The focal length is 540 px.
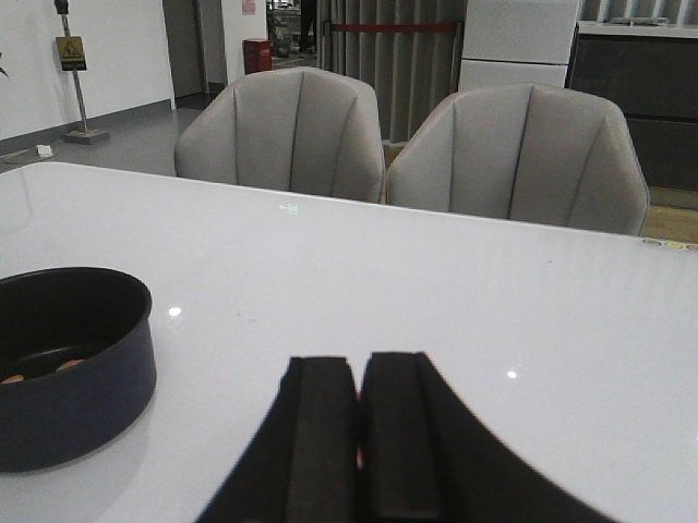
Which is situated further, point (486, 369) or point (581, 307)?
point (581, 307)

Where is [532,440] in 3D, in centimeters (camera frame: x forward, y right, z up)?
(42.7, 14.7, -15.2)

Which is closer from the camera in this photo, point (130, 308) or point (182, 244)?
point (130, 308)

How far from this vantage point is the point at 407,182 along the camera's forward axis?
108.3cm

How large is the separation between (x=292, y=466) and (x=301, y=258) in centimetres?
63.7

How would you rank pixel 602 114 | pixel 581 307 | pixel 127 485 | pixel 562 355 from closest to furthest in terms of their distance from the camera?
pixel 127 485 → pixel 562 355 → pixel 581 307 → pixel 602 114

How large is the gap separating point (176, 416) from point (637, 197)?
32.25 inches

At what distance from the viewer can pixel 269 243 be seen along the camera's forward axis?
75.7cm

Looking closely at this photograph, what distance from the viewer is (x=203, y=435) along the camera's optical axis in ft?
1.395

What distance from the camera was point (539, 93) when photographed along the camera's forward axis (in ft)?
3.567

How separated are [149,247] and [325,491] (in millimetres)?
712

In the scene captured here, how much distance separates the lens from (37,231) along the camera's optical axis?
78.1 centimetres

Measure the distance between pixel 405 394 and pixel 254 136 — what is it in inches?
47.08

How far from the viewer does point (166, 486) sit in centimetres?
38.0

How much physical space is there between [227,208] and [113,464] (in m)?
0.530

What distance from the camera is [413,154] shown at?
1085 millimetres

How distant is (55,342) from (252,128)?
0.817 m

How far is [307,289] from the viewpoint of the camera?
2.097 feet

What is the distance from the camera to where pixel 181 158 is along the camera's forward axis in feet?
3.920

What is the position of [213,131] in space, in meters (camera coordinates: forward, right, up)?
(1.212, -0.299, 0.265)

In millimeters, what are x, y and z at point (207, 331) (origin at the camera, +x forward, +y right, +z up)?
(555, -143, -85)

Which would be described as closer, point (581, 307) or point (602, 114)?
point (581, 307)

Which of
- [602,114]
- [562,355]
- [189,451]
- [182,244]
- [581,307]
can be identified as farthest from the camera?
[602,114]
